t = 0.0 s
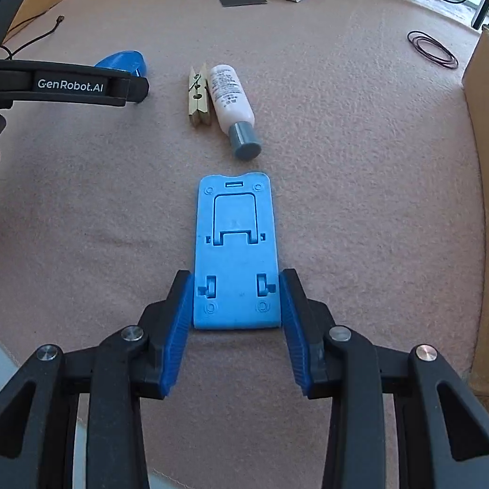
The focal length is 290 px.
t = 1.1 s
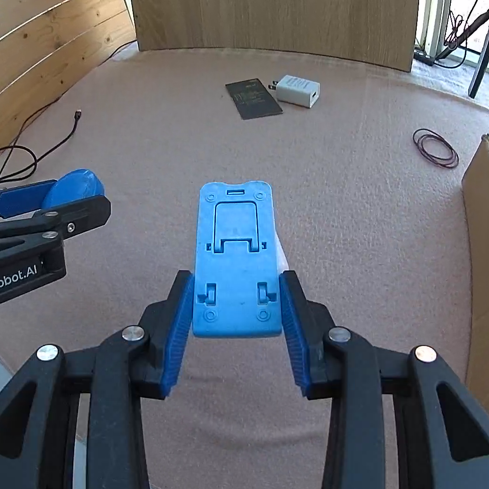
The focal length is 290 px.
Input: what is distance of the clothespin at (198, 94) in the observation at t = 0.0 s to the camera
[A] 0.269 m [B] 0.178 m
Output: B
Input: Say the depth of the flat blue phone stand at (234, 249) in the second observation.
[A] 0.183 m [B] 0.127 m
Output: B
